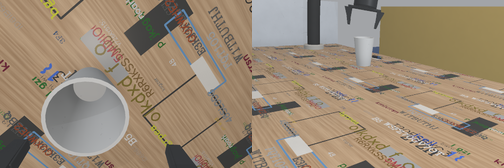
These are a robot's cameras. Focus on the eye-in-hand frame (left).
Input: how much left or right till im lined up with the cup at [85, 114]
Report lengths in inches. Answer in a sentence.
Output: The lateral move that lines the hand up with the cup at [85, 114] is 1.0 inches left.
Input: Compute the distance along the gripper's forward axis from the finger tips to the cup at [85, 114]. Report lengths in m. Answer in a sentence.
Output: In the pointing direction, the distance still to close between the jaws and the cup at [85, 114] is 0.082 meters.
